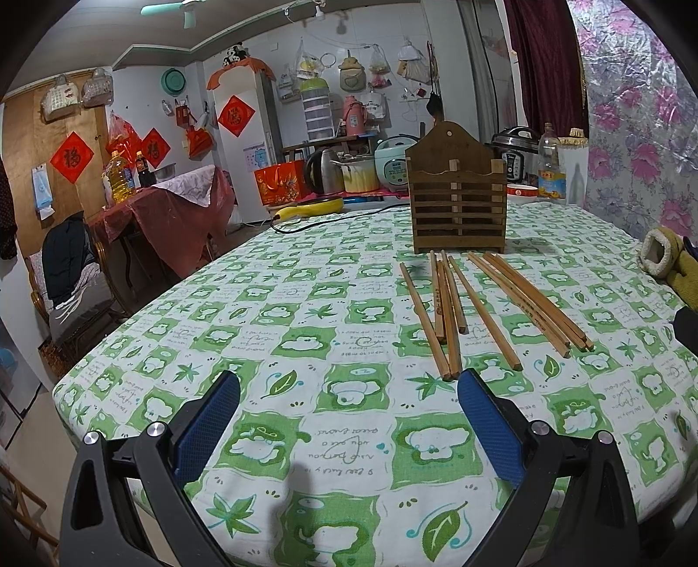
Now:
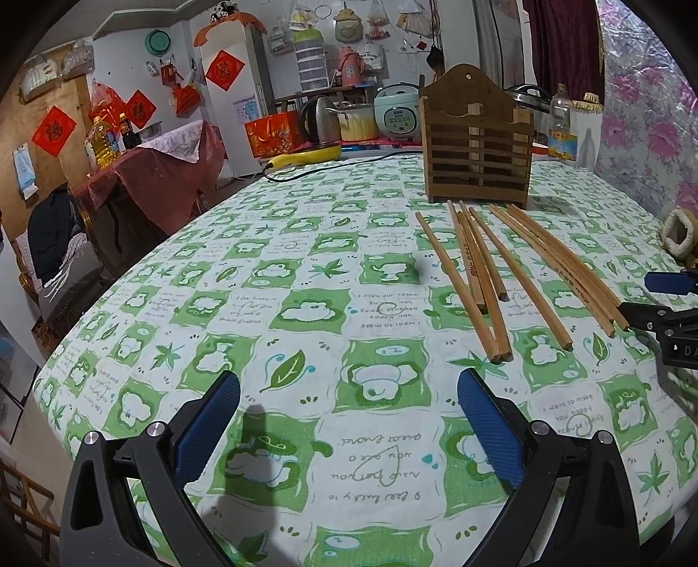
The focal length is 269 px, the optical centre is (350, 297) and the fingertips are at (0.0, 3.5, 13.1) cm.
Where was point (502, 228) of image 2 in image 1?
[475, 273]
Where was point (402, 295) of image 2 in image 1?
[377, 331]
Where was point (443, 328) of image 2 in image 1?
[406, 355]
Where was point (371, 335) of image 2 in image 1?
[348, 361]
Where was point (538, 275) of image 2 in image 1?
[500, 311]
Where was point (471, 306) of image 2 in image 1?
[432, 339]
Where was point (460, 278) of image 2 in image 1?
[427, 317]
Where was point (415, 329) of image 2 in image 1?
[383, 356]
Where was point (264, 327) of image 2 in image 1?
[267, 353]
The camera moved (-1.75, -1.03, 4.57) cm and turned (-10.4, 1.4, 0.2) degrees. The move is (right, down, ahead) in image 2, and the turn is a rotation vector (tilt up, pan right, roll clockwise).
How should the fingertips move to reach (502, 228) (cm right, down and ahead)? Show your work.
Match in image 1: (475, 273)
Lens distortion: too large to triangulate
Estimated depth ≈ 24.3 cm
Right of the camera ≈ 15.9 cm
Down from the camera ≈ -7.2 cm
From the fingertips = (right, down, depth) - fingertips = (15.9, -7.2, 24.3) - (0.0, 3.5, 13.1) = (15.9, -10.7, 11.2) cm
Between the fingers? no
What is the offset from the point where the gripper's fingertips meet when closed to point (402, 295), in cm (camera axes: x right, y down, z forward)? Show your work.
Match in image 1: (377, 331)
Lens distortion: small
Corrected for the turn = (377, 331) rotated by (10.4, -1.4, -0.2) degrees = (370, 282)
Shift in x = 370 - 402 = -32 px
Pixels from centre = 370 - 350 = 20 px
Depth = (focal length × move right - pixels from centre × move ahead) / shift = (269 × (-1.75) - 20 × 4.57) / (-32) = (-470.75 - 91.4) / (-32) = -562.15 / (-32) = 17.6 cm
Right of the camera = (x - centre x) × depth / focal length = (402 - 350) × 17.6 / 269 = 3.4 cm
Down from the camera = (y - centre y) × depth / focal length = (295 - 297) × 17.6 / 269 = -0.1 cm
From the fingertips = (right, down, depth) - fingertips = (3.4, -0.1, 17.6) - (0.0, 3.5, 13.1) = (3.4, -3.6, 4.5) cm
Between the fingers? no
